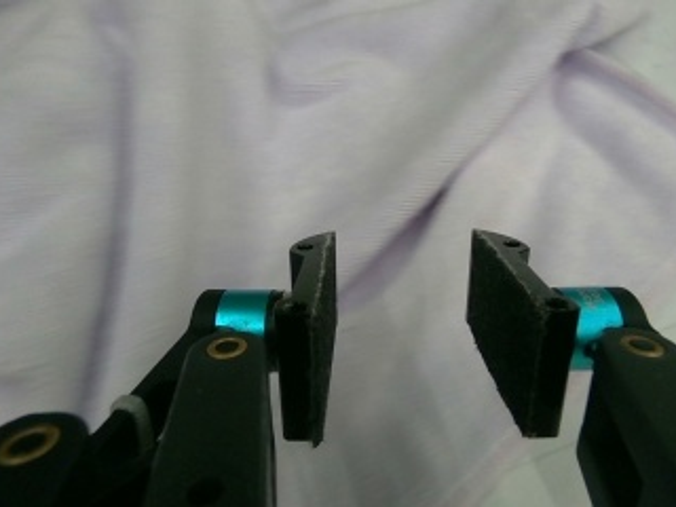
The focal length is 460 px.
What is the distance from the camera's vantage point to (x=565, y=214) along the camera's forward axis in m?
0.166

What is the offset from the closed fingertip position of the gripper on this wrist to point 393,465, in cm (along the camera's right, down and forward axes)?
(0.2, 5.2, 1.3)

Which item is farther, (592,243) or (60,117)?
(60,117)

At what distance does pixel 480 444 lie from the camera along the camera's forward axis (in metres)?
0.126

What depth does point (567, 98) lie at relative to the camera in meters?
0.200

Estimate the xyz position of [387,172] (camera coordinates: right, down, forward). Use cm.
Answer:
(2.1, -3.3, 18.8)

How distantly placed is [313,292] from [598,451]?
0.164 feet

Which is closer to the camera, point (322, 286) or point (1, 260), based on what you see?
point (322, 286)

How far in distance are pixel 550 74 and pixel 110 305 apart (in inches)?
8.35

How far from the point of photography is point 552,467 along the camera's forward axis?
0.120 m

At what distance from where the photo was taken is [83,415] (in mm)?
139

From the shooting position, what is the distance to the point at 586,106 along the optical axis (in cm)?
19.6

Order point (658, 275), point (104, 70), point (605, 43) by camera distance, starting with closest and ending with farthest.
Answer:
1. point (658, 275)
2. point (605, 43)
3. point (104, 70)

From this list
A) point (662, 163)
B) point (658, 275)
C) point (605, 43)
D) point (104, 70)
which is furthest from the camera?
point (104, 70)

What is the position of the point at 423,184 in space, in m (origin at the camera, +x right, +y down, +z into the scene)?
(0.034, -0.027, 0.181)

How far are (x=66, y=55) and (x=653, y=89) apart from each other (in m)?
0.309

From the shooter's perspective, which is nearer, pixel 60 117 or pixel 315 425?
pixel 315 425

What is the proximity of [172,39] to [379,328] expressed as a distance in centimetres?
22.0

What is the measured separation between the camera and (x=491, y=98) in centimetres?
20.6

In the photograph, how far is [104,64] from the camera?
0.858ft

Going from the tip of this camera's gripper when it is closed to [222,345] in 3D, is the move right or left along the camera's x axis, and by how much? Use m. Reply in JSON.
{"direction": "left", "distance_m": 0.031}

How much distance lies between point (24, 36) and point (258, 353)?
0.320 meters

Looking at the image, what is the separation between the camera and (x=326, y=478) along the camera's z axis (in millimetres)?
126

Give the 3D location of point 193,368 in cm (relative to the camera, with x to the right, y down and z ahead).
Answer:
(-2.0, 1.6, 6.4)

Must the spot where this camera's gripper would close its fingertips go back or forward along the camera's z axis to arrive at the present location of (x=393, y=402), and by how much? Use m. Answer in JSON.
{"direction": "forward", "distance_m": 0.023}

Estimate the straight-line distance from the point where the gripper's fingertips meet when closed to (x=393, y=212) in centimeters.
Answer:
6.8

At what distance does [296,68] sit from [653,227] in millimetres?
177
